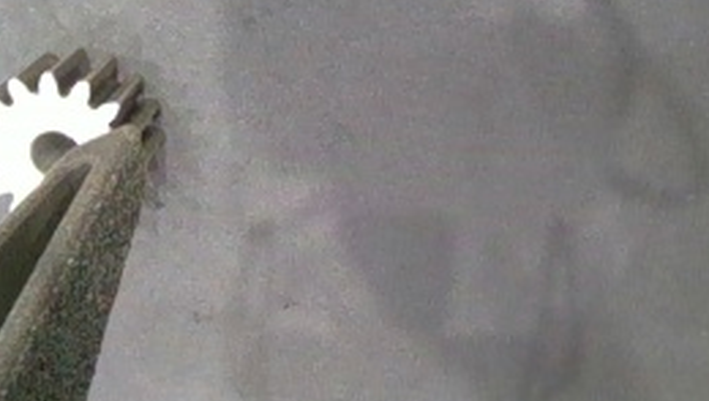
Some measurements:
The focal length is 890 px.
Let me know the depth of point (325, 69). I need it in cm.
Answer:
About 28.3 cm.
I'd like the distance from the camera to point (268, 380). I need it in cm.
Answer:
About 33.3 cm.
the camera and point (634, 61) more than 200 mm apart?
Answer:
Yes.
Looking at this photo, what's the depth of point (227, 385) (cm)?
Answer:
About 33.4 cm.
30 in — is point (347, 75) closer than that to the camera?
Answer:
Yes.
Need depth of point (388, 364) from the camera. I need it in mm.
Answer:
About 329 mm.
